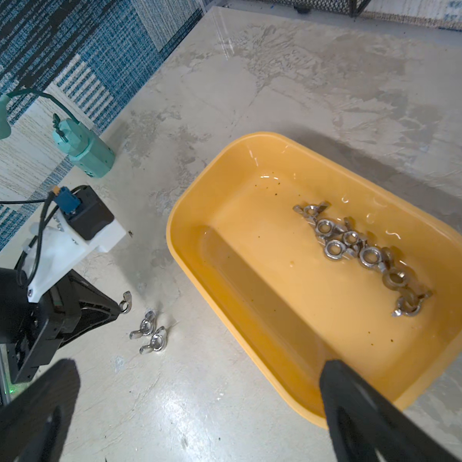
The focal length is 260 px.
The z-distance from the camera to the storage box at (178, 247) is 29.1 cm.
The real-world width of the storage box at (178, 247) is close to 16.8 cm.
